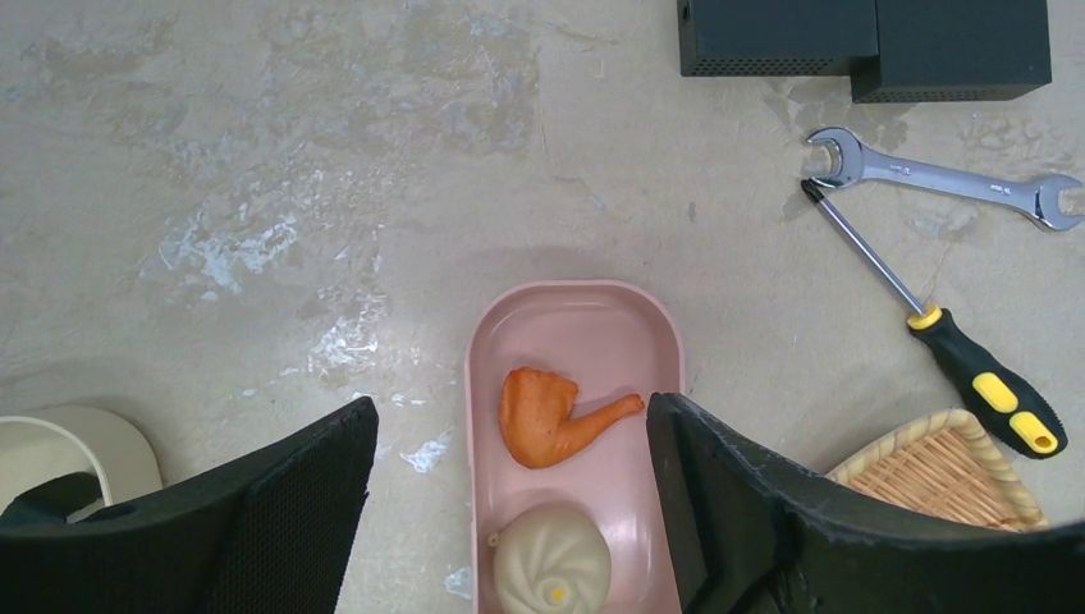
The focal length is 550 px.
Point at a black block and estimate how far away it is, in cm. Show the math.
Position in the image: (744, 37)
Opposite edges: (680, 38), (875, 38)
Size in pixels = 875 - 680 = 195 px
Physical size ≈ 10.3 cm
Distance from the camera = focal length * physical size / size in pixels = 550 * 10.3 / 195 = 29.1 cm
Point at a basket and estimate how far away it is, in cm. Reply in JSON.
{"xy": [935, 470], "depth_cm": 28.6}
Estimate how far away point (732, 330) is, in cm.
30.3
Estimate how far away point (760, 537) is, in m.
0.087
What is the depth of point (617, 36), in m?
0.300
